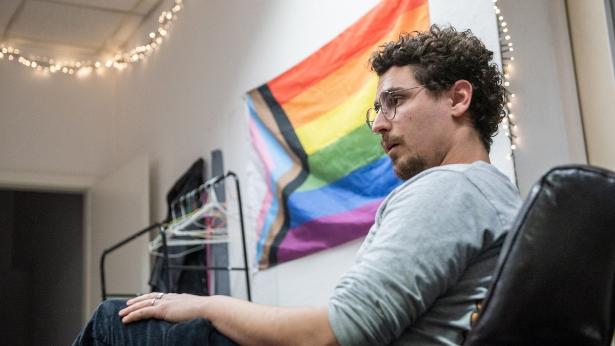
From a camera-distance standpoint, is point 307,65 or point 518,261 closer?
point 518,261

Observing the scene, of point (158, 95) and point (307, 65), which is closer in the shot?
point (307, 65)

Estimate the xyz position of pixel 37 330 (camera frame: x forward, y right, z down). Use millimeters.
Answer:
(6176, -2463, 1434)

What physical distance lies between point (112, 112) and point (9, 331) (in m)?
2.45

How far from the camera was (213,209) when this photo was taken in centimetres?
346

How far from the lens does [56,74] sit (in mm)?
5094

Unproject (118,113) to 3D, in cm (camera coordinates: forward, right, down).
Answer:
(527, -147, -46)

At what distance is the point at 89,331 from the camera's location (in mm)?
1014

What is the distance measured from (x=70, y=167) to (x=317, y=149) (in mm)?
2852

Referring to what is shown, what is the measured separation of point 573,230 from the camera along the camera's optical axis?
0.84m

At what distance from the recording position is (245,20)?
3604 mm

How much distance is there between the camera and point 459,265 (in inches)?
38.4

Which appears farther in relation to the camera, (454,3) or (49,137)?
(49,137)

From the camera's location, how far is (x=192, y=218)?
3273 millimetres

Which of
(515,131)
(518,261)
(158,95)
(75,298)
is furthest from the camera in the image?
(75,298)

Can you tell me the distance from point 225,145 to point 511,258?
294 centimetres

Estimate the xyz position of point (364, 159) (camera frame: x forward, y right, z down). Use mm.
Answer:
(2545, 215, -50)

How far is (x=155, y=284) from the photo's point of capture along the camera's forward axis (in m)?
3.72

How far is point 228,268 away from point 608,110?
1.69 meters

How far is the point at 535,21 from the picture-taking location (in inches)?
85.7

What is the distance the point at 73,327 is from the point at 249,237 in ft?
10.4

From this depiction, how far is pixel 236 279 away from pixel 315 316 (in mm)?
2580

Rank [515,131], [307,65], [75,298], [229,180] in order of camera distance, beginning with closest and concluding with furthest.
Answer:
[515,131]
[307,65]
[229,180]
[75,298]
